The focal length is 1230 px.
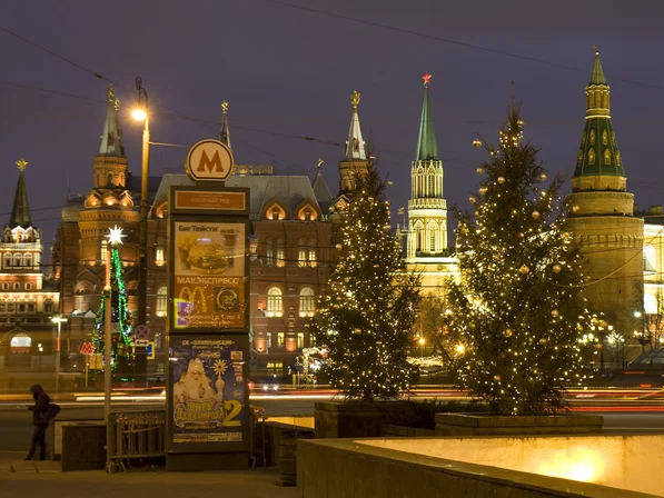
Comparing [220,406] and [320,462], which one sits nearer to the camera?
[320,462]

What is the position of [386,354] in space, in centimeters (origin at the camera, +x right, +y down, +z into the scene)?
(101, 194, 2275)

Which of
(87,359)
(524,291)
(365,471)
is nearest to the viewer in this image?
(365,471)

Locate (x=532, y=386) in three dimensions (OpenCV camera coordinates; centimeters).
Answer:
(274, 188, 1686)

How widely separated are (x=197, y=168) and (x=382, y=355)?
16.9 ft

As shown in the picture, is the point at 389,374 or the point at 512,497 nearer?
the point at 512,497

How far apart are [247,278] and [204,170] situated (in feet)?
6.62

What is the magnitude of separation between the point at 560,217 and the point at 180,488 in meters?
6.59

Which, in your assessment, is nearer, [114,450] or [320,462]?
[320,462]

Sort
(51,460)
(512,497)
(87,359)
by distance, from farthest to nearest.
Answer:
(87,359) > (51,460) > (512,497)

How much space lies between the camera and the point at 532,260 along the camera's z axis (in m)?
17.5

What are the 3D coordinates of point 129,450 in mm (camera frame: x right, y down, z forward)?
(-3204, 3195, 19470)

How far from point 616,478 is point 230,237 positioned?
8.54 metres

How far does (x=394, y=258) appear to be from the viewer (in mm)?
23390

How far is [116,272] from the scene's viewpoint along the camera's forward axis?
58.0 metres

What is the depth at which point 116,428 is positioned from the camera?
19252 mm

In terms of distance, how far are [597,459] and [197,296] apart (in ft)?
27.0

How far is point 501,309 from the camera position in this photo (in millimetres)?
17358

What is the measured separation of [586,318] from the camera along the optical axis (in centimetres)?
1753

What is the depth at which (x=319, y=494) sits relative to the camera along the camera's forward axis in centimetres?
1218

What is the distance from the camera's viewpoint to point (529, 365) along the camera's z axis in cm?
1703

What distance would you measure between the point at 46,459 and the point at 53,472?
304 cm

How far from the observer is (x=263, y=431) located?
20.4 meters
